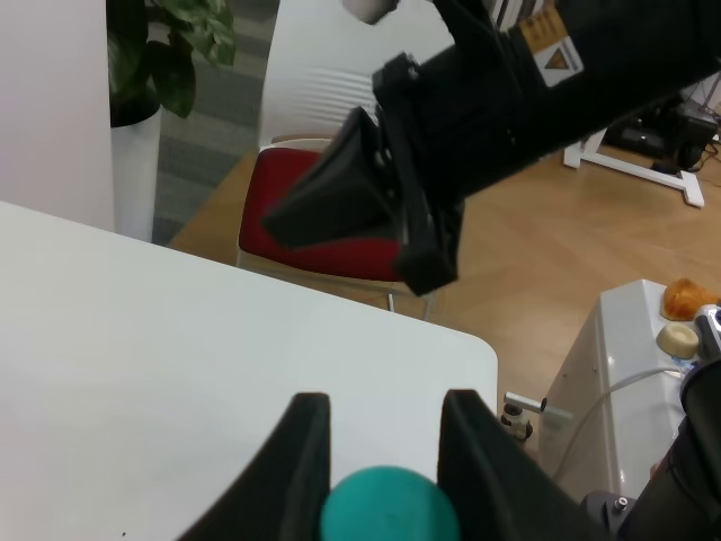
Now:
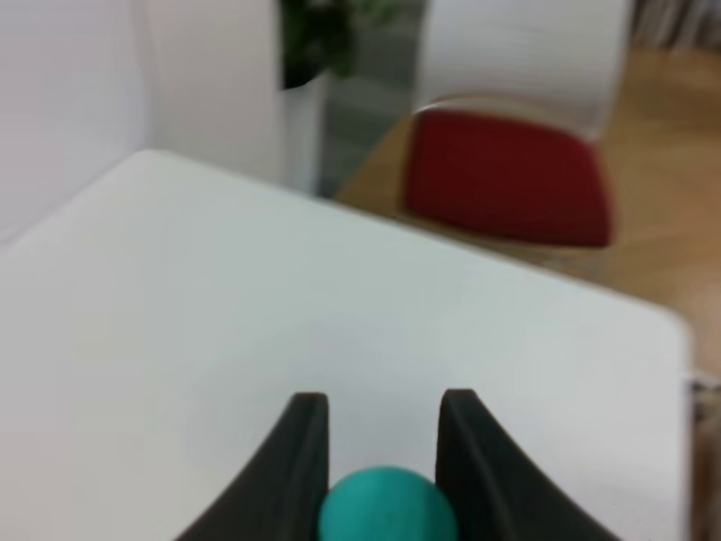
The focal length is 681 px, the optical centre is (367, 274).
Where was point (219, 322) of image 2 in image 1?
[32, 373]
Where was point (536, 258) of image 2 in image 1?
[378, 294]
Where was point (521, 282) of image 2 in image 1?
[354, 317]
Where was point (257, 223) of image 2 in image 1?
[79, 266]
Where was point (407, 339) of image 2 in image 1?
[240, 380]
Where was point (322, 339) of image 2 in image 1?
[150, 385]
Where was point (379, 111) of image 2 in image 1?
[222, 150]
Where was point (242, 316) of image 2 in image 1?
[60, 365]
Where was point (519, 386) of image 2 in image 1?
[352, 419]
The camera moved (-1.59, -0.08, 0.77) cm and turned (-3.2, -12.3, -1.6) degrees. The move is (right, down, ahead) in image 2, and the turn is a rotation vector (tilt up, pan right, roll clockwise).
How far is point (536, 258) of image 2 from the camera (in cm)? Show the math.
Same point in image 1: (378, 294)
Lens distortion: small
Corrected for the turn = (378, 294) rotated by (3.2, 12.3, 1.6) degrees = (527, 258)
Shift in x = 527 - 536 = -9 px, too small to triangulate
Depth ≈ 138.2 cm
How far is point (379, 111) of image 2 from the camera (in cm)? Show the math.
Same point in image 1: (222, 150)
Lens distortion: small
Corrected for the turn = (222, 150) rotated by (3.2, 12.3, 1.6) degrees = (374, 111)
Shift in x = 374 - 379 = -5 px, too small to triangulate
Depth ≈ 215.1 cm
